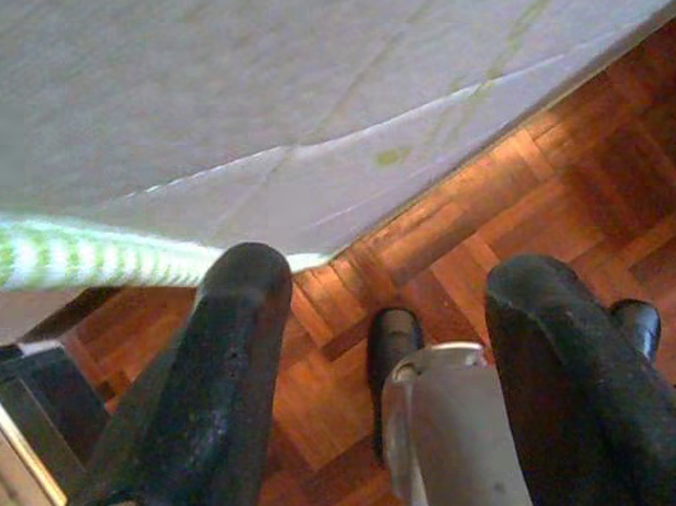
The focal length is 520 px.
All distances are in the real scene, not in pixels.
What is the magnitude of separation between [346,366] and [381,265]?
139 millimetres

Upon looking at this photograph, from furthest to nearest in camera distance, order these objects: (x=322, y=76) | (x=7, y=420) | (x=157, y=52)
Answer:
(x=7, y=420) → (x=322, y=76) → (x=157, y=52)

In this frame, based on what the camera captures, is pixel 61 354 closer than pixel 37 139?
No

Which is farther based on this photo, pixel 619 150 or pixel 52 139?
pixel 619 150

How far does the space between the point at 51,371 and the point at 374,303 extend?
408 millimetres

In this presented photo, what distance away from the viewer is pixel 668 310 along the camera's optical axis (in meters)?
0.657

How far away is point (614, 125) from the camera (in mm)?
641

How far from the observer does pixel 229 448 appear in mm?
60

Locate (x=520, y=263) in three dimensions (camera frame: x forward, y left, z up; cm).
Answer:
(9.4, -3.3, -0.2)

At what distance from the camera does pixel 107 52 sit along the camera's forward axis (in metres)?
0.081

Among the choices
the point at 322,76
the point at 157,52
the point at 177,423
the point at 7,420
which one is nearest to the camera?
the point at 177,423

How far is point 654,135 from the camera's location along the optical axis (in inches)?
25.15

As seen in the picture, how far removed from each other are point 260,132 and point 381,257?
528mm

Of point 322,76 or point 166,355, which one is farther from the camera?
point 322,76

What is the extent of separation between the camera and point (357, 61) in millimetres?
125

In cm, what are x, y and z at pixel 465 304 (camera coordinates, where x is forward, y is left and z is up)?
(65.6, -16.2, -6.7)

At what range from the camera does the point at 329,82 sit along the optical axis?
129mm

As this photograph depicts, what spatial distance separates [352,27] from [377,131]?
0.088 meters

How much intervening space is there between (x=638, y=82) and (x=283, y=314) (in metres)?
0.701

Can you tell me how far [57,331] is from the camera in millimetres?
689

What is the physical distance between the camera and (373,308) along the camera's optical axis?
0.662 metres

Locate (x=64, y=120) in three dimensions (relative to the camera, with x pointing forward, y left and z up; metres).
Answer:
(0.091, 0.048, 0.023)

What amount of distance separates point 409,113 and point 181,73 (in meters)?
0.119
